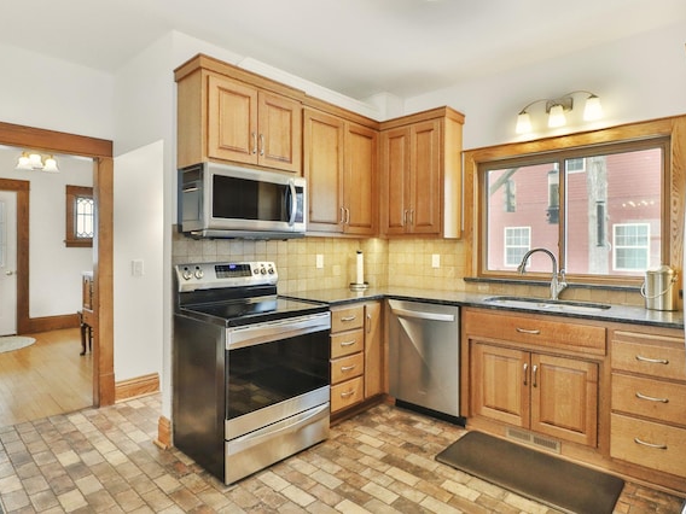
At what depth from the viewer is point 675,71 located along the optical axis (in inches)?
98.5

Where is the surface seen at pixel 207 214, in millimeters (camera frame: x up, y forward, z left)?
(238, 2430, 751)

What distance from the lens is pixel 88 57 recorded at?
3067mm

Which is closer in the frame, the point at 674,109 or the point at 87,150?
the point at 674,109

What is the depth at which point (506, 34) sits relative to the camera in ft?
8.82

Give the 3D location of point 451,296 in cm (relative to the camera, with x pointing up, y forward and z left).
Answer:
(-29, 312, -79)

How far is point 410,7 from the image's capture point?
7.96 ft

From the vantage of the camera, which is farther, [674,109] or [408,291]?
[408,291]

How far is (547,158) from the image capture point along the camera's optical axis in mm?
3118

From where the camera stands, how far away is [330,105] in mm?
3227

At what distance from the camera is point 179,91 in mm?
2657

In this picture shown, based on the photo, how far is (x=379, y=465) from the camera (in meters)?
2.42

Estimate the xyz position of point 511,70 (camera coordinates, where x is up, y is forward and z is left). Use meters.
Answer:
(1.41, 3.21, -1.27)

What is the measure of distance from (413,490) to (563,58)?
115 inches

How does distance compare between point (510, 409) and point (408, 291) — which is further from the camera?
point (408, 291)

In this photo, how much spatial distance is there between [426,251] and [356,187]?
84cm

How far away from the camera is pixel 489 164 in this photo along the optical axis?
340 centimetres

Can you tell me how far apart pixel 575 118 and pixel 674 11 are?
742 mm

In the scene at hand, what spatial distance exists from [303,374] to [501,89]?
8.35 ft

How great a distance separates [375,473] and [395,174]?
2242 mm

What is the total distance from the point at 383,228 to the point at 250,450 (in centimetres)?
200
